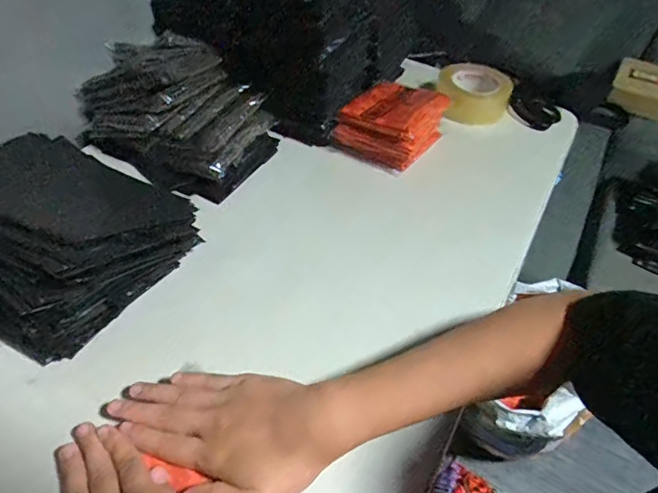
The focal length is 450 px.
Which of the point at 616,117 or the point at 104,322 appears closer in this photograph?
the point at 104,322

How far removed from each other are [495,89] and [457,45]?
0.543m

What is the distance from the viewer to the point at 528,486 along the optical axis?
1.084m

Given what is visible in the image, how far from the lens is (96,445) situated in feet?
1.214

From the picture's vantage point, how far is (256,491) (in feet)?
1.101

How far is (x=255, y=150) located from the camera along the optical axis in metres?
0.636

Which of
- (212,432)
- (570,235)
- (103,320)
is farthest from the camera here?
(570,235)

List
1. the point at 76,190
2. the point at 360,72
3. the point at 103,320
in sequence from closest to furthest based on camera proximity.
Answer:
1. the point at 103,320
2. the point at 76,190
3. the point at 360,72

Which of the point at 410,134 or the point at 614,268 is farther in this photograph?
the point at 614,268

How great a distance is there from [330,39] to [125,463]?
1.696ft

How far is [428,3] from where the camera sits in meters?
1.198

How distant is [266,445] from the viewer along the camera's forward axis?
1.119ft

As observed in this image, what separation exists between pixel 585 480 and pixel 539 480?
0.342 feet

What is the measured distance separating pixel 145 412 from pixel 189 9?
551 millimetres

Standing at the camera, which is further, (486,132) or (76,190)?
(486,132)

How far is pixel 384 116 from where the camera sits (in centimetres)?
63.0

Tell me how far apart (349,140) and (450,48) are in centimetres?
72.2

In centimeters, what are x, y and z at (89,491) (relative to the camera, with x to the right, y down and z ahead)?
(-18.2, 18.7, 34.5)

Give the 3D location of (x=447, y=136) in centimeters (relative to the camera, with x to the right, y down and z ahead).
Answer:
(21.4, -19.9, 81.8)

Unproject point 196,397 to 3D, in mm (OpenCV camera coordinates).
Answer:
(-113, 129, 387)

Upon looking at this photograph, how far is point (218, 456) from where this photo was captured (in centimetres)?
35.6

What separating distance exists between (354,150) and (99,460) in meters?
0.494

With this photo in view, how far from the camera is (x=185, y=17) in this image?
2.160 ft
